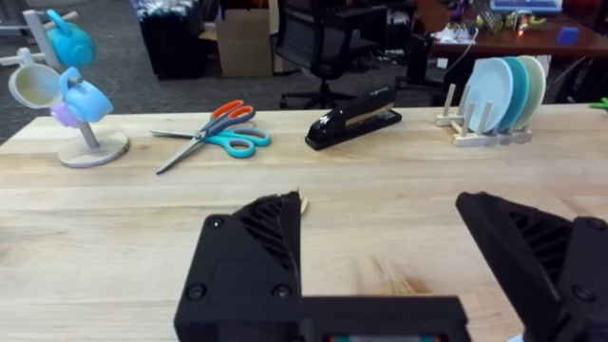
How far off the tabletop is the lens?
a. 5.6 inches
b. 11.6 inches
b
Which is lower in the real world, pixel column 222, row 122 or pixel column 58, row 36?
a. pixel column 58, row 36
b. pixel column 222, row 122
b
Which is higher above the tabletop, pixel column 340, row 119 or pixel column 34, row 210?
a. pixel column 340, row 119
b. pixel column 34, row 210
a
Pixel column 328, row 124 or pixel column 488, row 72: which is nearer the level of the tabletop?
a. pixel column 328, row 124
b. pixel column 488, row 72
a
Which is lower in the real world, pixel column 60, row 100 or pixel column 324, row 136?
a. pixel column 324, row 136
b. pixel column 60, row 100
a
